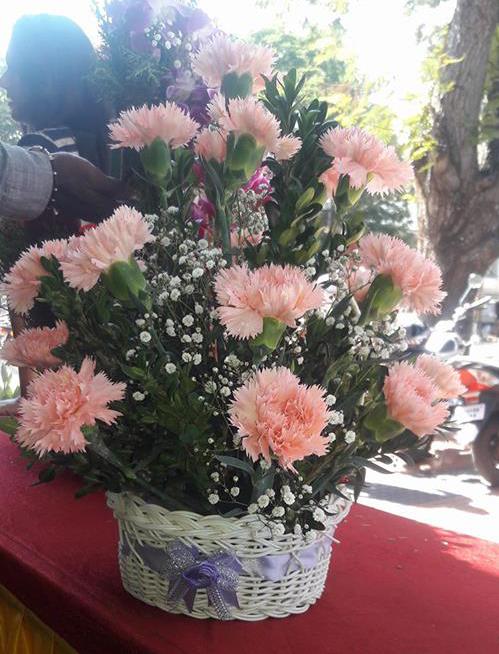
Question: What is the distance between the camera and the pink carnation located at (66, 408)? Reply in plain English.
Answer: The distance between the lens and the pink carnation located at (66, 408) is 0.697 m.

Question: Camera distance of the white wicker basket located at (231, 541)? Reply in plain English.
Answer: The camera is separated from the white wicker basket located at (231, 541) by 0.747 m.

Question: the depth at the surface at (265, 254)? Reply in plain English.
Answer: From where the picture was taken, the surface at (265, 254) is about 0.757 m away.

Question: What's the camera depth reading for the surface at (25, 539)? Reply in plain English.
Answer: Looking through the camera, the surface at (25, 539) is about 0.914 m away.

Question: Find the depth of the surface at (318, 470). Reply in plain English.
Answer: The distance between the lens and the surface at (318, 470) is 0.758 m.

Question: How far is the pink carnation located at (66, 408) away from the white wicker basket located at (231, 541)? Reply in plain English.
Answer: The white wicker basket located at (231, 541) lies at a distance from the pink carnation located at (66, 408) of about 0.149 m.

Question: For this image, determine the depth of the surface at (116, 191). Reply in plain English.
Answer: The camera sees the surface at (116, 191) at a depth of 1.015 m.

